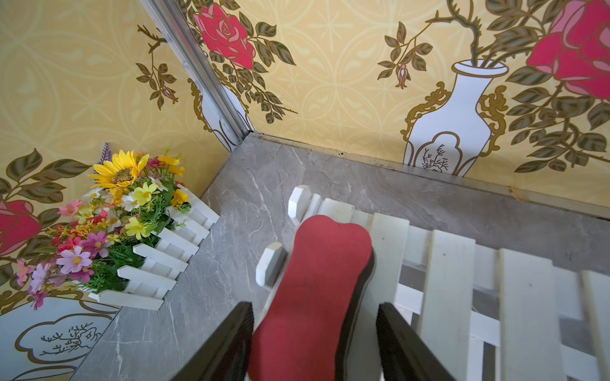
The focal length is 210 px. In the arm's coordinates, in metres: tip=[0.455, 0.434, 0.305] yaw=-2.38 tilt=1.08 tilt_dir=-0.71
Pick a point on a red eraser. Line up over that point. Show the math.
Red eraser: at (322, 263)
Going straight down, the gripper lands at: (312, 314)
Error right in the picture: about 0.006 m
Error up in the picture: about 0.018 m
Picture right, in the arm's axes = (cos(yaw), sin(yaw)) = (cos(-2.38), sin(-2.38)) = (-0.724, -0.690)
Picture up, in the arm's axes = (-sin(yaw), cos(yaw)) = (0.690, -0.724)
Move = error right * picture right + error up * picture up = 0.006 * (-0.724, -0.690) + 0.018 * (0.690, -0.724) = (0.008, -0.017) m
New position = tip + move = (0.455, 0.434) + (0.008, -0.017) = (0.463, 0.417) m
Length of the move = sqrt(0.008^2 + (-0.017)^2) = 0.019 m
Already lined up (within 0.02 m)? 0.019 < 0.02, so yes
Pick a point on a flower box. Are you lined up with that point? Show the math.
Flower box: at (132, 230)
Going straight down, the gripper lands at: (312, 314)
Error right in the picture: about -0.299 m
Error up in the picture: about 0.124 m
Picture right, in the arm's axes = (cos(yaw), sin(yaw)) = (cos(-2.38), sin(-2.38)) = (-0.724, -0.690)
Picture up, in the arm's axes = (-sin(yaw), cos(yaw)) = (0.690, -0.724)
Move = error right * picture right + error up * picture up = -0.299 * (-0.724, -0.690) + 0.124 * (0.690, -0.724) = (0.302, 0.117) m
New position = tip + move = (0.455, 0.434) + (0.302, 0.117) = (0.757, 0.551) m
Length of the move = sqrt(0.302^2 + 0.117^2) = 0.324 m
Lined up (within 0.02 m)? 0.324 >= 0.02, so no
